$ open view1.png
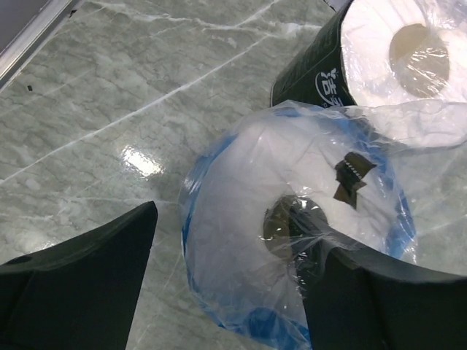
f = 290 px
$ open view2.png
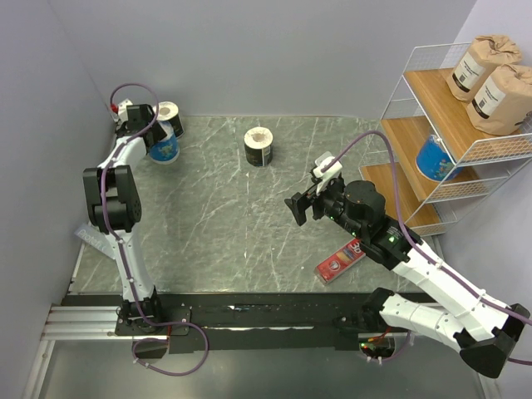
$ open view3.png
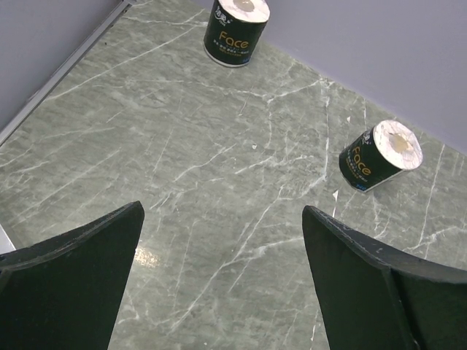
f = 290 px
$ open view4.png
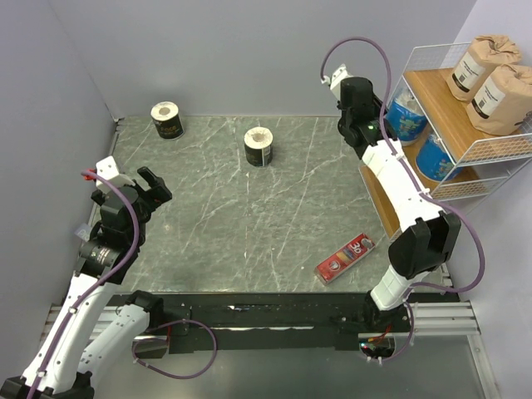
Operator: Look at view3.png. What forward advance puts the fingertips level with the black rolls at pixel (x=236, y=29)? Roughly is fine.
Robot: About 17 inches.
